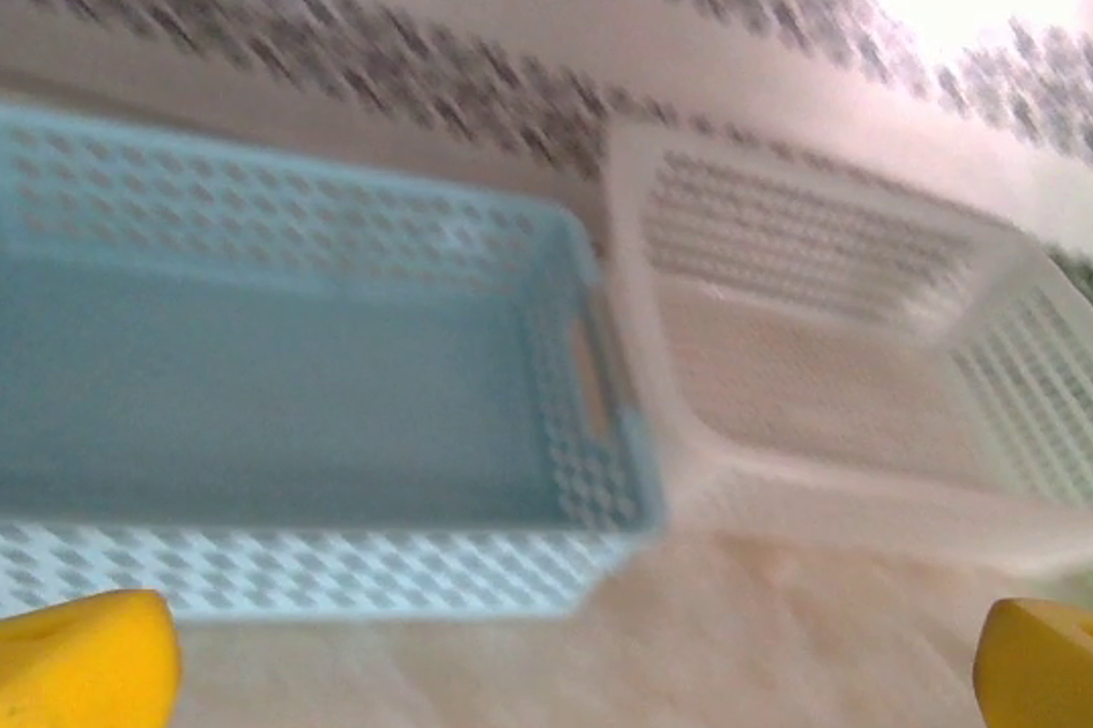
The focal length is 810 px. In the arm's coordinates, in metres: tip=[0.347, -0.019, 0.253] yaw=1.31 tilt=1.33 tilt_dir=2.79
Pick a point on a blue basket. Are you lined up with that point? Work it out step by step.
Blue basket: at (239, 359)
Spot straight below the gripper: below the image
Gap right in the image ≈ -0.092 m
Gap up in the image ≈ 0.244 m
Image right, in the arm's axes = (cos(yaw), sin(yaw)) = (cos(1.31), sin(1.31)) = (0.258, 0.966)
Image up, in the arm's axes = (-sin(yaw), cos(yaw)) = (-0.966, 0.258)
Move = gap right × image right + gap up × image up = -0.092 × (0.258, 0.966) + 0.244 × (-0.966, 0.258) = (-0.259, -0.026) m
New position = tip + move = (0.347, -0.019) + (-0.259, -0.026) = (0.088, -0.045) m
Distance to move = √((-0.259)² + (-0.026)²) = 0.260 m
Lined up (within 0.02 m)? 0.260 ≥ 0.02, so no
